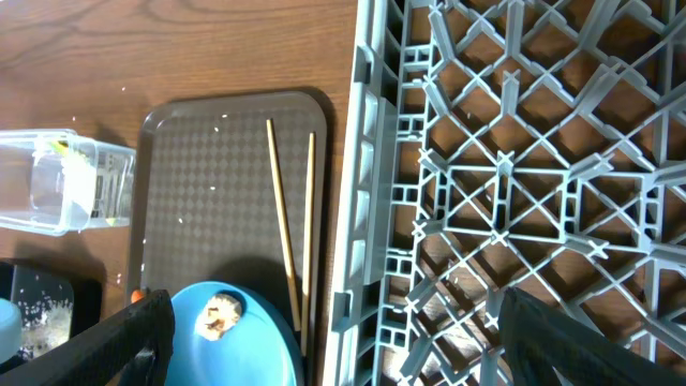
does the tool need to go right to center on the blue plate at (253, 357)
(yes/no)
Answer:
No
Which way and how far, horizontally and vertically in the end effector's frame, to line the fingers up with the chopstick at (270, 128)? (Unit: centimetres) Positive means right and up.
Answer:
-8.2, -2.9
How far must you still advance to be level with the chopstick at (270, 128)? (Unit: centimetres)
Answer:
32.4
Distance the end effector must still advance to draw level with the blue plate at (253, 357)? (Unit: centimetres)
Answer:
20.6
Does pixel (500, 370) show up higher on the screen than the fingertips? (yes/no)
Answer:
No
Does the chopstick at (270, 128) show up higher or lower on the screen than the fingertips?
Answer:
Higher
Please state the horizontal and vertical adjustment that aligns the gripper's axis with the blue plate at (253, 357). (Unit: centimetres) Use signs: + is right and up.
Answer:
-9.8, -26.2
